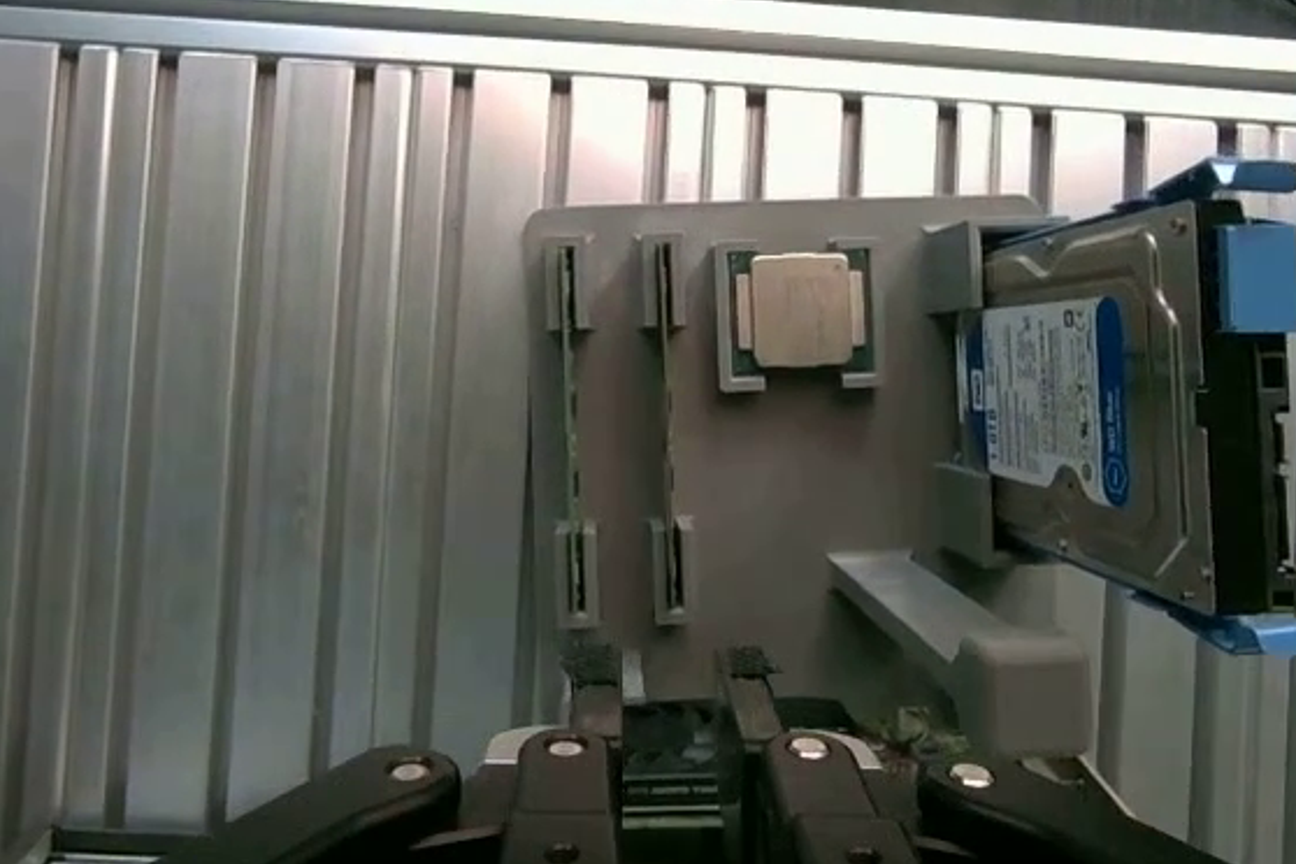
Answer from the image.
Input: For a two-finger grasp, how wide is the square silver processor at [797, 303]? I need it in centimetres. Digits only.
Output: 5
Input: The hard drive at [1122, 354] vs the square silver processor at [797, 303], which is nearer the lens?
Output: hard drive
